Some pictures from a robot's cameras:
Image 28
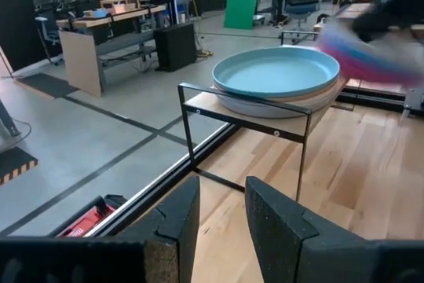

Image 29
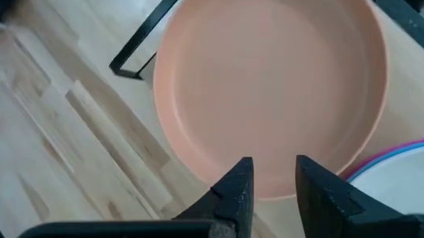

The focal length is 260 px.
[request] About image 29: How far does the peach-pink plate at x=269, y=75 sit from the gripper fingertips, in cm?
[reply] 13.4 cm.
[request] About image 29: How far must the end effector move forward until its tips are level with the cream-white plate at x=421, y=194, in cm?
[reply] 6.4 cm.
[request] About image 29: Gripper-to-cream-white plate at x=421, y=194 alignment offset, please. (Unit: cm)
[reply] Right by 11.7 cm, then down by 6.1 cm.
